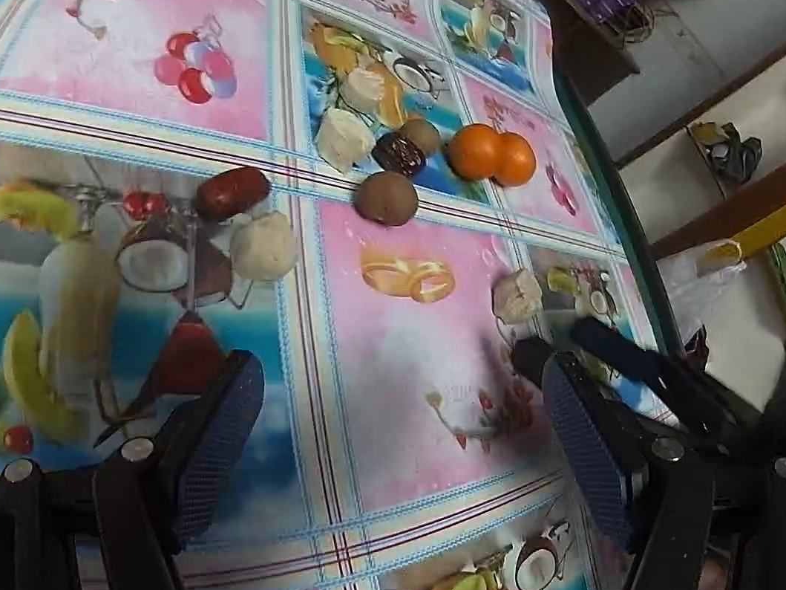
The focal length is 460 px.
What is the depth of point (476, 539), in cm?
15.0
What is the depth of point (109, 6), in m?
0.155
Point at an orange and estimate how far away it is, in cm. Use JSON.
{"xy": [517, 159], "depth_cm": 26.3}
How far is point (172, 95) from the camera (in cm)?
15.9
